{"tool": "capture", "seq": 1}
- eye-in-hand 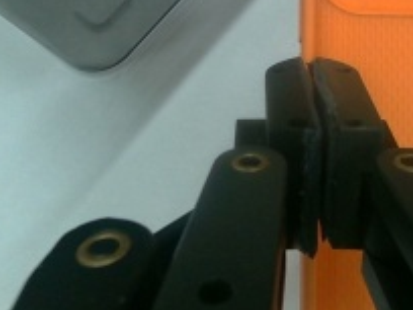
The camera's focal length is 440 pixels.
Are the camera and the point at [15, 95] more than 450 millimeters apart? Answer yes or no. no
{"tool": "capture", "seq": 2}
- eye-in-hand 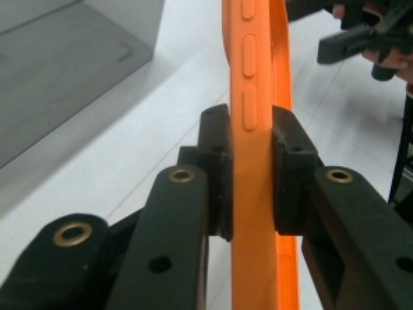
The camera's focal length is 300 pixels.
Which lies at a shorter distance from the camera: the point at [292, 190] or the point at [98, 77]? the point at [292, 190]
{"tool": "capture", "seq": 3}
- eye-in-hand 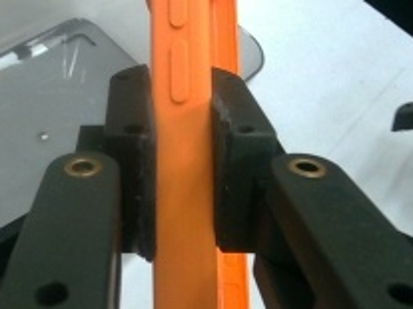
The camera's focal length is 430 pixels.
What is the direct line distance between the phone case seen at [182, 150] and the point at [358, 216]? approx. 37 millimeters
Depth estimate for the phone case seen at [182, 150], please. approx. 91 millimeters
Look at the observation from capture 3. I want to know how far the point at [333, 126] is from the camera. approx. 418 millimeters
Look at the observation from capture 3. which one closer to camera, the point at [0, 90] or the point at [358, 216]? the point at [358, 216]
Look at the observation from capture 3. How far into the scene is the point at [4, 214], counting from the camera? approx. 268 millimeters
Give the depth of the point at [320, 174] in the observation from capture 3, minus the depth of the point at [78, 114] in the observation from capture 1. -123 millimeters
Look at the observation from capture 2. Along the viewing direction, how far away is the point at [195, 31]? approx. 358 millimeters
